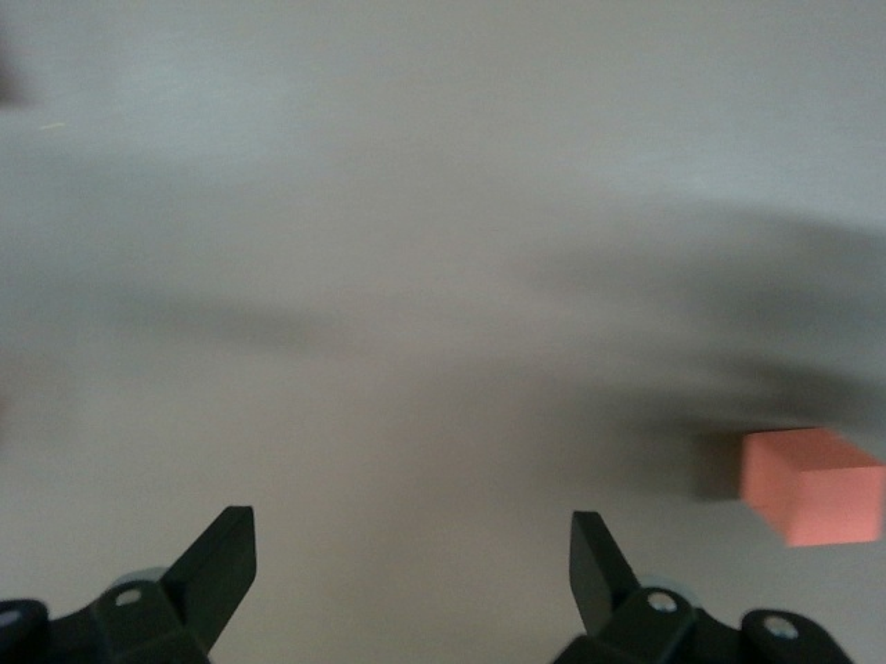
Ignoring left-right and up-down, how far ahead of the fingers along the approach axis is the orange block?
1: 2.0 in
2: 7.2 in
3: 3.8 in
Answer:
2
For the orange block, what's the left/right correction for the gripper?
1: 9.9 in left
2: 9.9 in right
Answer:
2
